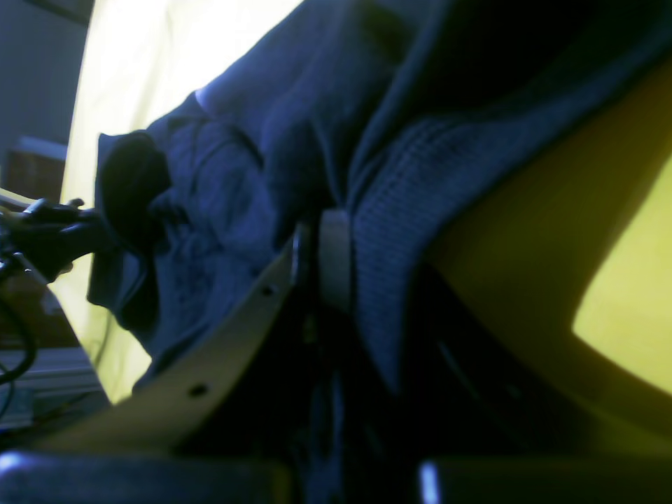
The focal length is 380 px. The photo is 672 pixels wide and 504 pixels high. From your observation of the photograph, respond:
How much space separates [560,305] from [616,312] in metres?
0.01

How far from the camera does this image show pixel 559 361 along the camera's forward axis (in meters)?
0.09

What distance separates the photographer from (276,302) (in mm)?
81

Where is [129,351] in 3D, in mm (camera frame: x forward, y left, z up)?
(341, 181, -87)

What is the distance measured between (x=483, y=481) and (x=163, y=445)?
0.117 feet

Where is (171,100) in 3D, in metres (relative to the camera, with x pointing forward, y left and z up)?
(0.352, 0.149, 0.137)

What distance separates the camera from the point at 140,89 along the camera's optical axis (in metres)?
0.45

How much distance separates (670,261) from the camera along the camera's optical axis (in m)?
0.08

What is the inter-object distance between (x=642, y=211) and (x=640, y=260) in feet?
0.04

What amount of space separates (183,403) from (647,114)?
10.5 cm

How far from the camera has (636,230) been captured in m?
0.08

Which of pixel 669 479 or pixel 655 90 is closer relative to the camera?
pixel 669 479

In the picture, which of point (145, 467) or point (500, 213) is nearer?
point (145, 467)

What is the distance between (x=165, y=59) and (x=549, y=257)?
41.6 centimetres

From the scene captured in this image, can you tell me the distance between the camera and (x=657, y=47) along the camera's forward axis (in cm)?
7.5

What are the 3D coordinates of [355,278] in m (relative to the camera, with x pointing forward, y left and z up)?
(0.097, -0.005, -0.007)

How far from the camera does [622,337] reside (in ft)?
0.27

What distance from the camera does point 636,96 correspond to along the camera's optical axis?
0.08 m

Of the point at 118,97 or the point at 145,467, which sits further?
the point at 118,97

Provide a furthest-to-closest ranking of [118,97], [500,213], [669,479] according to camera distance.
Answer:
[118,97] > [500,213] > [669,479]

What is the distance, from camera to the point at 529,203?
0.319 ft

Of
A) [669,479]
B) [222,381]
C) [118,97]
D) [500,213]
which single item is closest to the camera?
[669,479]

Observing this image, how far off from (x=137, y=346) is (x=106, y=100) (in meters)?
0.45
